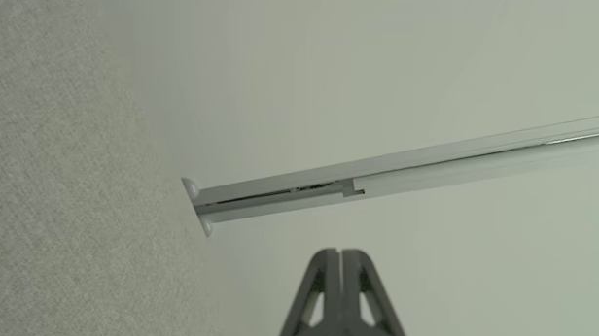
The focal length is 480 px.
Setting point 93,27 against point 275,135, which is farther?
point 275,135

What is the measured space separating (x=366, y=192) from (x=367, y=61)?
0.212 metres

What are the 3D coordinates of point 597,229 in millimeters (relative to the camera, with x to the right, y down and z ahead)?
(526, 105, 779)

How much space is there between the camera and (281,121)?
74.5 cm

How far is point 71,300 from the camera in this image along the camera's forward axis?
0.237m

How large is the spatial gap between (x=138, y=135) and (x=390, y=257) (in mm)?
573

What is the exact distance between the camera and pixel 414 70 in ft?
2.293

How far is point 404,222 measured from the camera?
80.2 centimetres

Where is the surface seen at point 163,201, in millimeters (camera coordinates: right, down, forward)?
(-102, 26, 376)

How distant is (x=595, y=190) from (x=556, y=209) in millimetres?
69

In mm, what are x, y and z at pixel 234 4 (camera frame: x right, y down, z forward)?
(-83, -217, 678)

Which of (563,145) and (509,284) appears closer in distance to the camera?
(563,145)

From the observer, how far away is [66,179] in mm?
262

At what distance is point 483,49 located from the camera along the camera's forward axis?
678 mm

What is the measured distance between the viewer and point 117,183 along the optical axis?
31.3 centimetres

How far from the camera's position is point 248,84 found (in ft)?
2.371

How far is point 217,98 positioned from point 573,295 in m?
0.738

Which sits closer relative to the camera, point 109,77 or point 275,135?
point 109,77

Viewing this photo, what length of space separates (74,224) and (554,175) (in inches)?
28.56

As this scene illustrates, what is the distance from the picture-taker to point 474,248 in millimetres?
813

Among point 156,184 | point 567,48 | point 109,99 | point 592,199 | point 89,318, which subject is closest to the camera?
point 89,318

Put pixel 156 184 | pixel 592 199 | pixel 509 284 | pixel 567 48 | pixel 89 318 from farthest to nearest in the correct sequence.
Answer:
pixel 509 284 > pixel 592 199 > pixel 567 48 > pixel 156 184 > pixel 89 318

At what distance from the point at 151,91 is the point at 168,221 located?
406 mm
